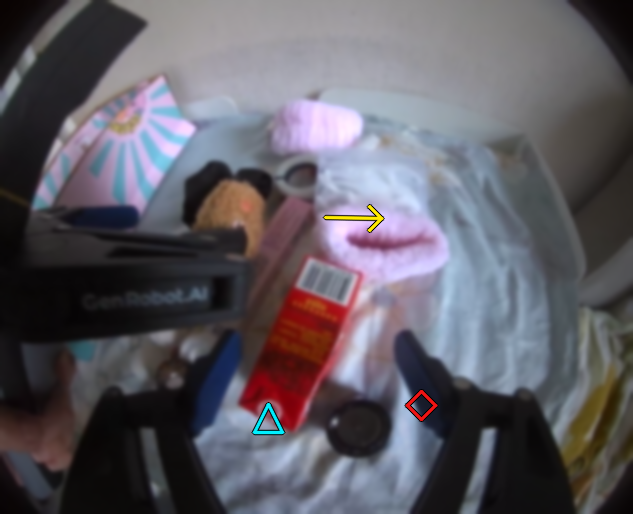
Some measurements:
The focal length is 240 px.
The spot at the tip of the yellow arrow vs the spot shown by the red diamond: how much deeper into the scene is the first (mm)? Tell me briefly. Close to 52 mm.
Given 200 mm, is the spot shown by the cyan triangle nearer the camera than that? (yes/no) yes
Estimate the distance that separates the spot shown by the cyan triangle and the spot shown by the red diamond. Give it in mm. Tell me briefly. Around 65 mm, point to point.
